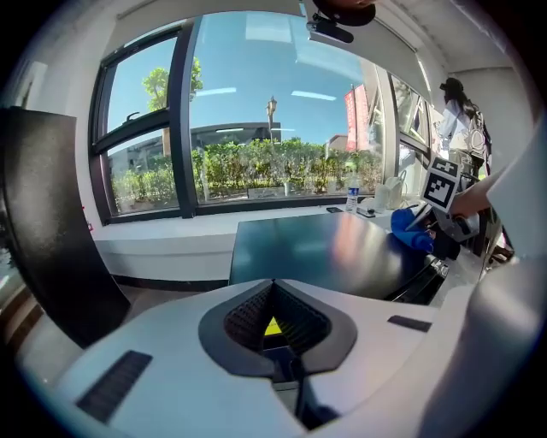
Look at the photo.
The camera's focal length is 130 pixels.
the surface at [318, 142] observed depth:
84 cm.
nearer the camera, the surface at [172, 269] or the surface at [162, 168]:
The surface at [172, 269].
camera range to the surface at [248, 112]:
71 cm.
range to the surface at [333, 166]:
92 cm.
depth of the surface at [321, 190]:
97 cm.
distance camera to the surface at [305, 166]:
89 cm.
